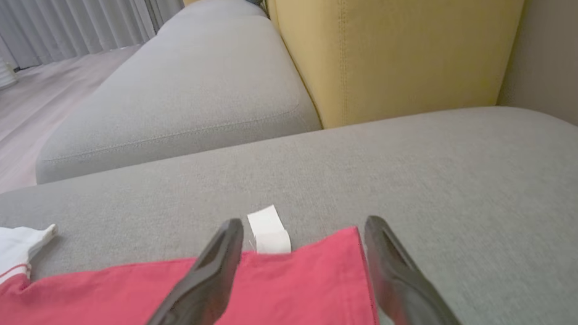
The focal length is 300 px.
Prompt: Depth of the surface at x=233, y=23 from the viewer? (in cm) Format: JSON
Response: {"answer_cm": 126.8}

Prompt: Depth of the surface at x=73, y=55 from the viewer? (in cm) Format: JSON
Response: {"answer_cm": 342.3}

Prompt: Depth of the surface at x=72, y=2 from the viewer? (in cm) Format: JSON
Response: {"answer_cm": 319.2}

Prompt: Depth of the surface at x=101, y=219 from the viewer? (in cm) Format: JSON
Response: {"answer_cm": 29.8}

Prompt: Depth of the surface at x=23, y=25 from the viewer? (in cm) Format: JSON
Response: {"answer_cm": 322.4}

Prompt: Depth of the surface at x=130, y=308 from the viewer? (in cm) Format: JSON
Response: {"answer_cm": 20.0}

